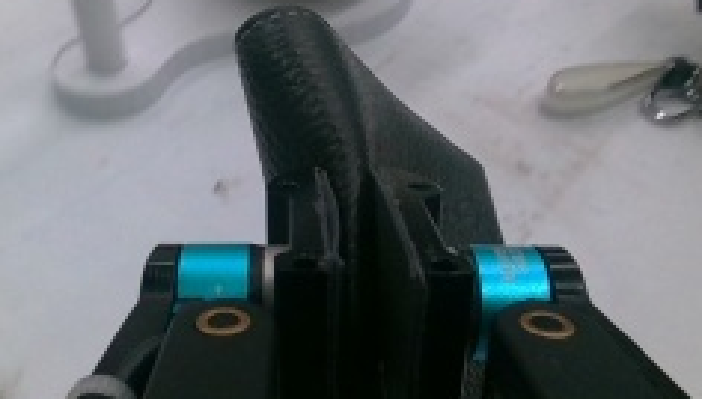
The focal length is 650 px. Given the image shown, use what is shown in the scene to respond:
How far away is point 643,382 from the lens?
0.217 feet

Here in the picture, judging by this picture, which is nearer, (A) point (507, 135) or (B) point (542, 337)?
(B) point (542, 337)

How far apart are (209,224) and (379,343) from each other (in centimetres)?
19.2

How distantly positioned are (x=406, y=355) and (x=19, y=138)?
278mm

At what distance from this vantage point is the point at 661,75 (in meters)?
0.361

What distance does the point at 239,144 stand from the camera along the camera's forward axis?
31.3 centimetres

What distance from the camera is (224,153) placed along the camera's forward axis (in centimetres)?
30.7

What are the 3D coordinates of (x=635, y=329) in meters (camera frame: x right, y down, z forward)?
(0.111, 0.051, 0.264)

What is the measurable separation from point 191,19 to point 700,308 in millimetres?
284

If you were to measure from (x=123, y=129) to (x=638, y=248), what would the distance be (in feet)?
0.803

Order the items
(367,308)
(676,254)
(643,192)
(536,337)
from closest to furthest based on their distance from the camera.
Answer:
(536,337), (367,308), (676,254), (643,192)

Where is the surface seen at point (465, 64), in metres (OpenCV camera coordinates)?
(0.063, -0.076, 0.373)

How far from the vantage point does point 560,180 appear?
12.46 inches

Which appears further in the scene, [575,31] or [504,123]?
[575,31]

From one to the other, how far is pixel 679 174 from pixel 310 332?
11.59 inches

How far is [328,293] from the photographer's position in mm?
84

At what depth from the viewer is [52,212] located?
0.273 m

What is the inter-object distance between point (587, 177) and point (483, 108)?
6.3 cm

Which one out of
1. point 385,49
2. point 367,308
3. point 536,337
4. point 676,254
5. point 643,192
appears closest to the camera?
point 536,337

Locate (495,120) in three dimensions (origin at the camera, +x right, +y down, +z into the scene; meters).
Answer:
(0.073, -0.040, 0.341)

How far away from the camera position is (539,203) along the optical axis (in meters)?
0.305

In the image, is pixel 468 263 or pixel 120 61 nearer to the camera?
pixel 468 263

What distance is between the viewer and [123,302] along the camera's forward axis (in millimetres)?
247
